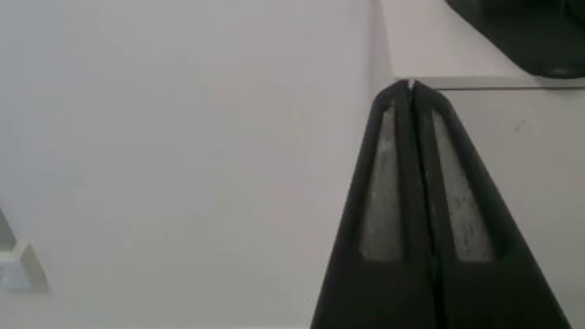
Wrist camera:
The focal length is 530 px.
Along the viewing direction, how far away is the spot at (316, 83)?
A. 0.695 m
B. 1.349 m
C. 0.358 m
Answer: A.
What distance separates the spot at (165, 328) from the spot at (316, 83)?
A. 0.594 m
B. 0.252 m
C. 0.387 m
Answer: A.
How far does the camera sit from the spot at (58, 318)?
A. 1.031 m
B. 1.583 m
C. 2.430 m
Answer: A.
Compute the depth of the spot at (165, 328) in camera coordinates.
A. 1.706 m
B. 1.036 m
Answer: B.
